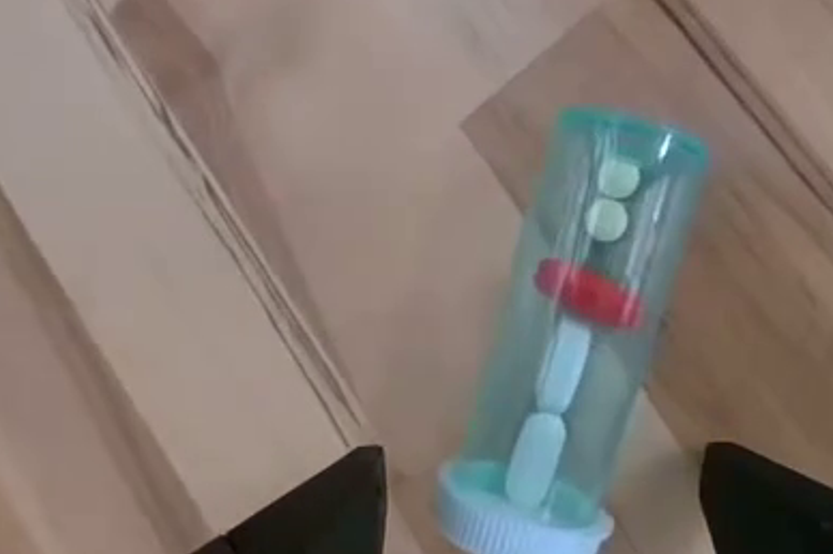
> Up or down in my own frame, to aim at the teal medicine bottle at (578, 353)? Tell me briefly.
Nudge it up.
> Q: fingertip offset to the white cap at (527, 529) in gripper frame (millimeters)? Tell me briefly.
5 mm to the left, 1 mm down and 14 mm back.
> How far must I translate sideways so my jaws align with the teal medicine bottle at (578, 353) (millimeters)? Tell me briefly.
2 mm to the right or so.
